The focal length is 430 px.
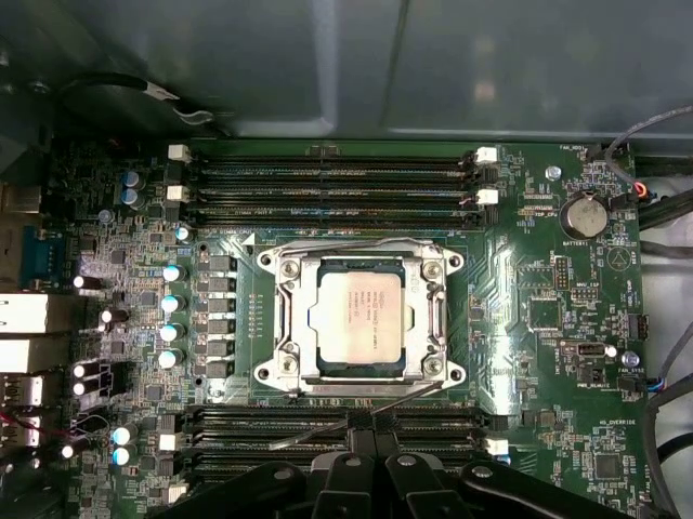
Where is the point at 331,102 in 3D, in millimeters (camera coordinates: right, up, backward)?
(-6, 71, -187)

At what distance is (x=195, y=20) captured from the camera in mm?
136

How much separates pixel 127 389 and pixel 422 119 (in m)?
0.194

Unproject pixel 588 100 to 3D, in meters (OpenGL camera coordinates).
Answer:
(0.103, 0.070, -0.181)

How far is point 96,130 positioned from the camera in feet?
0.651

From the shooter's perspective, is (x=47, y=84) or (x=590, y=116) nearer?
(x=47, y=84)

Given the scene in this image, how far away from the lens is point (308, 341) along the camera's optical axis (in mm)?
204

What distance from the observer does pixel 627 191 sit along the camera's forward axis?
8.60 inches

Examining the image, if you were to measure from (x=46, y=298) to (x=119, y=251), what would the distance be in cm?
4.1

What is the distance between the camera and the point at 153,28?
0.141m

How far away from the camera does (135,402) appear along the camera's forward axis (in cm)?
20.8

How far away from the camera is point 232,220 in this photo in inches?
8.45

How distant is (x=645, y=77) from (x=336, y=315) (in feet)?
0.524

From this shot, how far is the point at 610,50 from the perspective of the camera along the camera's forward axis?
146 millimetres

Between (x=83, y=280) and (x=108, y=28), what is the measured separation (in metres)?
0.115

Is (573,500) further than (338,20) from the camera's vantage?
No

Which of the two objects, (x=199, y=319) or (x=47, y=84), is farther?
(x=199, y=319)

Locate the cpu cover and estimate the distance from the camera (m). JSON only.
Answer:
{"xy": [360, 267], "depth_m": 0.211}
